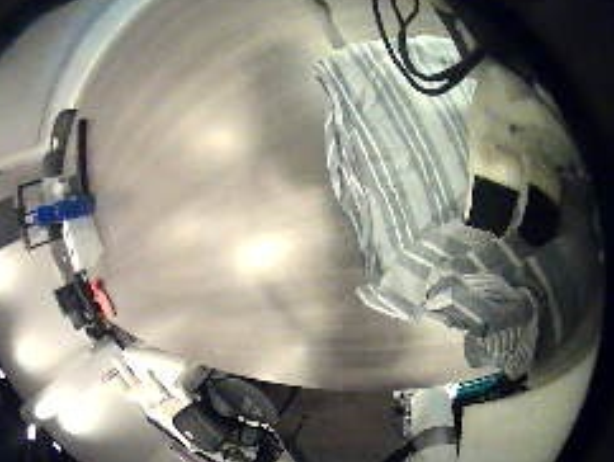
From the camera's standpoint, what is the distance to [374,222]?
0.200 meters

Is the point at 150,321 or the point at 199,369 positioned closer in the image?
the point at 150,321

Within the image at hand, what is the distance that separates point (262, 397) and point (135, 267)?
100.5cm

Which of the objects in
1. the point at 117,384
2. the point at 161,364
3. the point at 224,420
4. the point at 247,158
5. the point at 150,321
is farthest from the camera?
the point at 117,384

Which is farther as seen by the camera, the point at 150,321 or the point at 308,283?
the point at 150,321

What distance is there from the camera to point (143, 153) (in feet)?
1.010

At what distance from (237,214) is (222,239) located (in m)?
0.053

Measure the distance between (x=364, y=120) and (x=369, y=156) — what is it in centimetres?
4.2

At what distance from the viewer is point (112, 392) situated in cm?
143.0

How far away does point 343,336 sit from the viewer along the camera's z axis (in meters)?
0.261

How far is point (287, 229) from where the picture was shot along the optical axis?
0.258 m

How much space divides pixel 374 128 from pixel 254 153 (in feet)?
0.497

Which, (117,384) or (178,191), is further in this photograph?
(117,384)

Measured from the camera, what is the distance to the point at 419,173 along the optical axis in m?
0.194

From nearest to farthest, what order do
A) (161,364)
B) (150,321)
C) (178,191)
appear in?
1. (178,191)
2. (150,321)
3. (161,364)

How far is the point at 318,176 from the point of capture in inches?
9.38

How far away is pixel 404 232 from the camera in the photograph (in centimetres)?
18.5

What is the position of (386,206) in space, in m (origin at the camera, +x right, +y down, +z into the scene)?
(0.086, -0.028, 0.207)

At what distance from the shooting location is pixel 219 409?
2.827 feet

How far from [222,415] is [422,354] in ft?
4.946

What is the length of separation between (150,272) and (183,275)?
0.138m

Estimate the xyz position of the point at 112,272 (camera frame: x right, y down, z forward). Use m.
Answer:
(-0.681, 0.106, 0.444)

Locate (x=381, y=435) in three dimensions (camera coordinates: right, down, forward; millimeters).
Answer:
(884, 1873, 1124)
